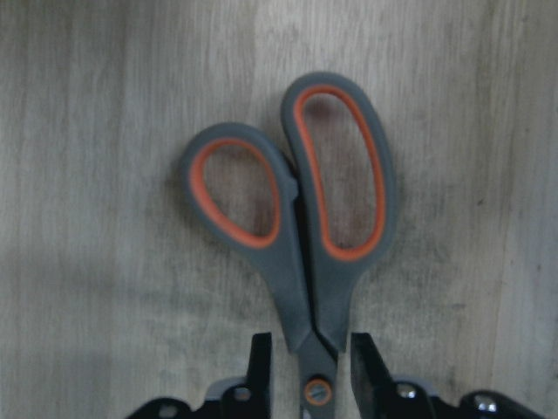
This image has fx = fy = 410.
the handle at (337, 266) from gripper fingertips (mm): 38
